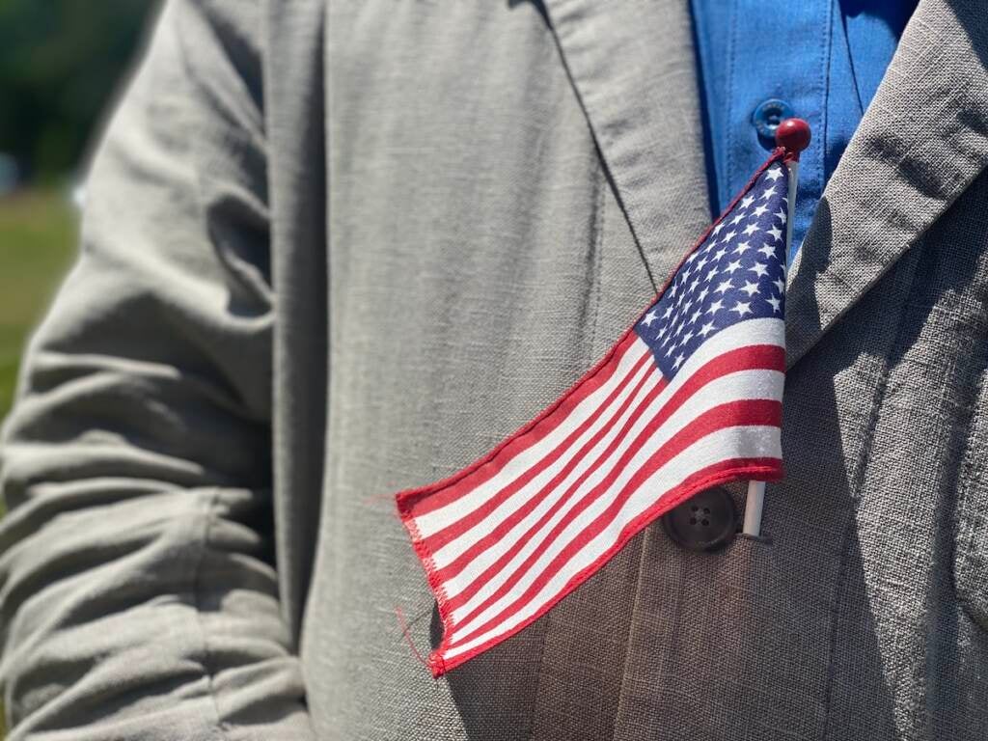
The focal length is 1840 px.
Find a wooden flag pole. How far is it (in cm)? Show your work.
Pixel: (791, 146)
Edge pixels: (753, 536), (797, 119)
Span in pixels = √((797 - 753)² + (536 - 119)²) = 419 px
Actual span ≈ 12.2 cm
Distance from the camera = focal length × actual span / span in pixels = 1840 × 12.2 / 419 = 53.6 cm
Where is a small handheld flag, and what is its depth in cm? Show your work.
Pixel: (618, 436)
Edge pixels: (428, 665), (792, 155)
Span in pixels = √((792 - 428)² + (665 - 155)²) = 627 px
Actual span ≈ 18.3 cm
Distance from the camera = focal length × actual span / span in pixels = 1840 × 18.3 / 627 = 53.7 cm
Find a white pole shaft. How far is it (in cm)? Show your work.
Pixel: (758, 486)
Edge pixels: (750, 534), (797, 160)
Span in pixels = √((797 - 750)² + (534 - 160)²) = 377 px
Actual span ≈ 10.8 cm
Distance from the camera = focal length × actual span / span in pixels = 1840 × 10.8 / 377 = 52.7 cm
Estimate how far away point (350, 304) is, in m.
0.623
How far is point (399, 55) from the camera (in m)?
0.636
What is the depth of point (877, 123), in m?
0.547
